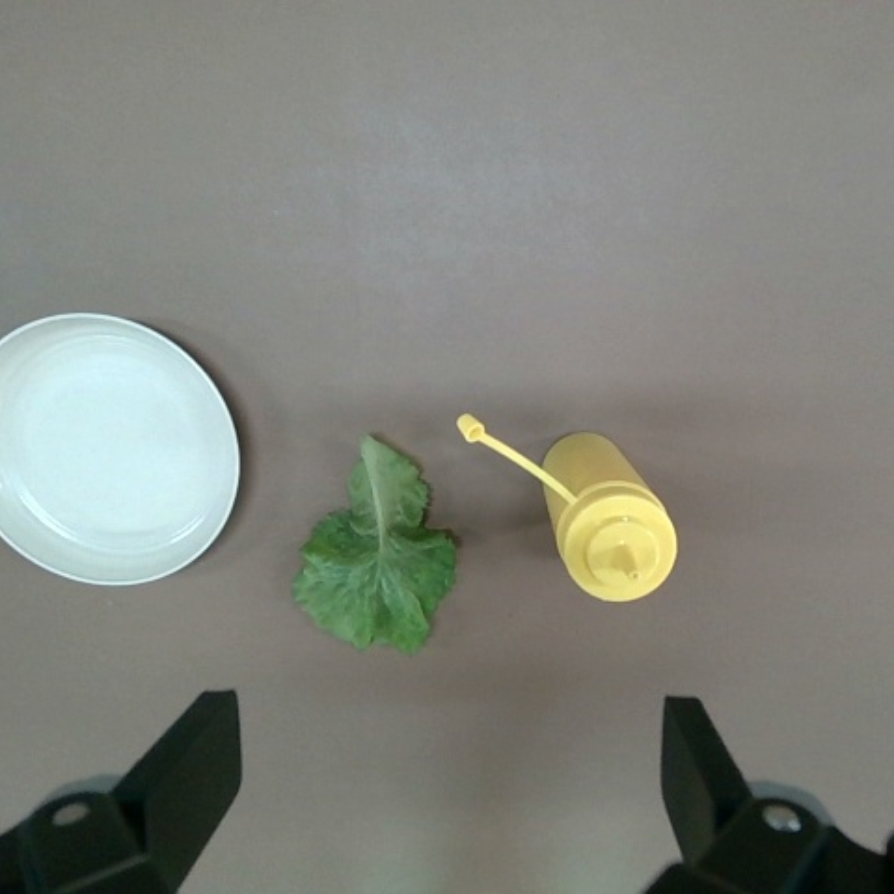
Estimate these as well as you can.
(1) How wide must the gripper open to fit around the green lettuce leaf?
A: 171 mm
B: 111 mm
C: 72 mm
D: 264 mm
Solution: B
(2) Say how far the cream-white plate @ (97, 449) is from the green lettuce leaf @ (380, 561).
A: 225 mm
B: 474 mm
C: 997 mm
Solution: A
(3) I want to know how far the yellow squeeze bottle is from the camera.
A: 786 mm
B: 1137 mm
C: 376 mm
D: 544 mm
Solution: C
